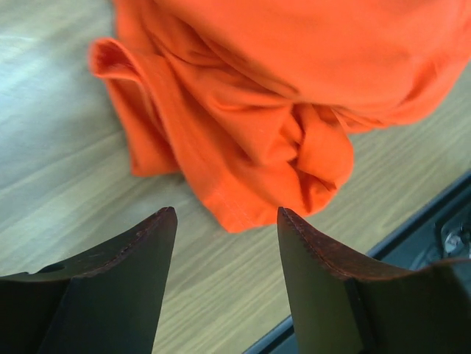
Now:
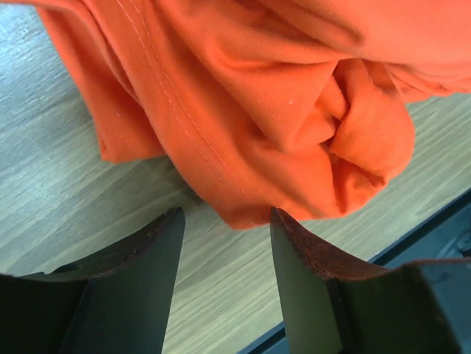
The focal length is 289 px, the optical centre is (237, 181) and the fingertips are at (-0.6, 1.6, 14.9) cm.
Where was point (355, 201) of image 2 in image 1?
[318, 204]
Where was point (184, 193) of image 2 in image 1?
[191, 202]
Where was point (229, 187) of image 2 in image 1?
[223, 195]
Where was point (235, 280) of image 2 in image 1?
[231, 282]
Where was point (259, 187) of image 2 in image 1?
[245, 196]
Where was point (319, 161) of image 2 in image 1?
[288, 174]
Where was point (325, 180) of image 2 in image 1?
[294, 188]
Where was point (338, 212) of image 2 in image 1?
[305, 212]
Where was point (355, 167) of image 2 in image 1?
[315, 178]
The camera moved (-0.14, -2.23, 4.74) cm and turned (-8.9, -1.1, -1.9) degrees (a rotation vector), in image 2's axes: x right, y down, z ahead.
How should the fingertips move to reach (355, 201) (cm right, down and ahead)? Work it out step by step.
In image 1: (318, 204)
Lens distortion: small
With the camera's turn undone = (318, 204) rotated by (8.9, 1.1, 1.9) degrees = (324, 162)
Disparity in y = 162 - 201 = -39 px
Pixels from centre = 162 - 181 = -19 px
Depth = (focal length * move down - pixels from centre * move ahead) / disparity = (289 * (-2.23) - (-19) * 4.74) / (-39) = (-644.47 - (-90.06)) / (-39) = -554.41 / (-39) = 14.2 cm
Right of the camera = (x - centre x) * depth / focal length = (355 - 237) * 14.2 / 289 = 5.8 cm
Down from the camera = (y - centre y) * depth / focal length = (201 - 181) * 14.2 / 289 = 1.0 cm
Offset = (right, down, depth) - fingertips = (5.8, 1.0, 14.2) - (-0.6, 1.6, 14.9) = (6.4, -0.6, -0.7) cm
Would closing now pinch that exact spot? no
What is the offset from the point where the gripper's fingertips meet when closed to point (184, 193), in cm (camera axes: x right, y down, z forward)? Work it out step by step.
In image 1: (191, 202)
Lens distortion: small
With the camera's turn undone = (191, 202) rotated by (8.9, 1.1, 1.9) degrees = (197, 156)
Disparity in y = 156 - 193 = -37 px
Pixels from centre = 156 - 181 = -25 px
Depth = (focal length * move down - pixels from centre * move ahead) / disparity = (289 * (-2.23) - (-25) * 4.74) / (-37) = (-644.47 - (-118.5)) / (-37) = -525.97 / (-37) = 14.2 cm
Right of the camera = (x - centre x) * depth / focal length = (184 - 237) * 14.2 / 289 = -2.6 cm
Down from the camera = (y - centre y) * depth / focal length = (193 - 181) * 14.2 / 289 = 0.6 cm
Offset = (right, down, depth) - fingertips = (-2.6, 0.6, 14.2) - (-0.6, 1.6, 14.9) = (-2.0, -1.0, -0.7) cm
Would closing now pinch that exact spot? maybe
